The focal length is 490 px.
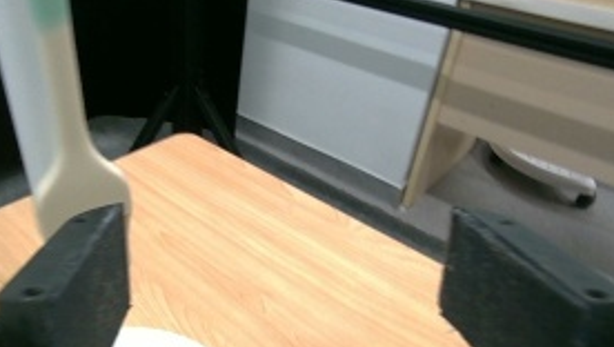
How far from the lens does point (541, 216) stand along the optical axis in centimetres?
176.7

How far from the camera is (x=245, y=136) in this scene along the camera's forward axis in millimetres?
2032

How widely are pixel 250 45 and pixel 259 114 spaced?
0.269 metres

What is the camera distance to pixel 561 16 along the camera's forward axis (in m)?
1.225

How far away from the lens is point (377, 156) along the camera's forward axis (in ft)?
5.581

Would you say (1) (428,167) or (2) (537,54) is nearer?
(2) (537,54)

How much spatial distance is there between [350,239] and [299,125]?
1318mm

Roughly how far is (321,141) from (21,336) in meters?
1.762

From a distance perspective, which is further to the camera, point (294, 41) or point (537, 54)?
point (294, 41)

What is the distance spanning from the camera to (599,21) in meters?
1.187

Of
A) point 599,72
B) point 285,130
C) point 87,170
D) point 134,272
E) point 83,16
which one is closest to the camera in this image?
point 87,170

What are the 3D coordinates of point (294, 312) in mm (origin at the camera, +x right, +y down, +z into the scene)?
(-12, 131, 451)

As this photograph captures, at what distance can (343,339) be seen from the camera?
1.427 ft

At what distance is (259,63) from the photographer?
1.848 metres

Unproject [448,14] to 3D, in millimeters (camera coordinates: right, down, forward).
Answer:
(289, -331, 1079)

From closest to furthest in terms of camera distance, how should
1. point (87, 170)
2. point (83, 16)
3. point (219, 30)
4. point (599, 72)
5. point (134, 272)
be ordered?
point (87, 170) < point (134, 272) < point (599, 72) < point (219, 30) < point (83, 16)

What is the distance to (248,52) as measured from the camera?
1865mm

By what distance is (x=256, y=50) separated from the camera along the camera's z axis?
6.015 feet

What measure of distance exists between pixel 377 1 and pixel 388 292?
845 millimetres

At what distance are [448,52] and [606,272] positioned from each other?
819 millimetres

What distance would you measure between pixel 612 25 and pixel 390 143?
65.8 cm

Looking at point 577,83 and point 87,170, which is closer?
point 87,170

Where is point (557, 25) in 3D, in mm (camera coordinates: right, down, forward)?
(578, -344, 1237)
